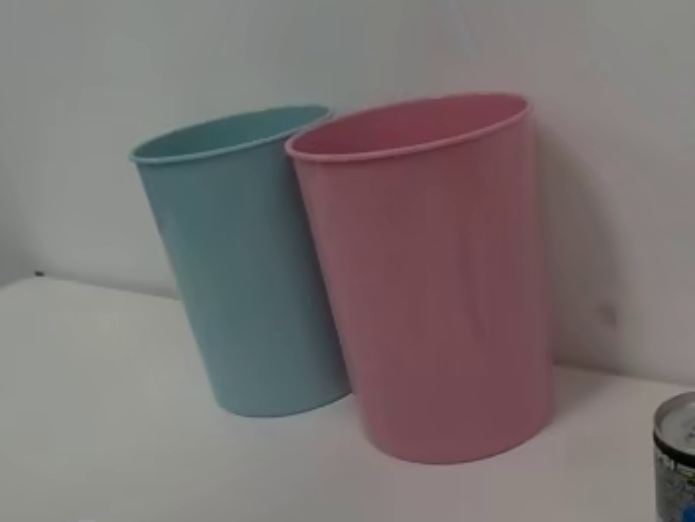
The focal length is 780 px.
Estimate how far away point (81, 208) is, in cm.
98.3
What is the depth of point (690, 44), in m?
0.476
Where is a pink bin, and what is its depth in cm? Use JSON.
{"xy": [429, 248], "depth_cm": 47.2}
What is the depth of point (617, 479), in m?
0.492
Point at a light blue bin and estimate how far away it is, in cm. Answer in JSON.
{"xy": [235, 230], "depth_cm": 56.8}
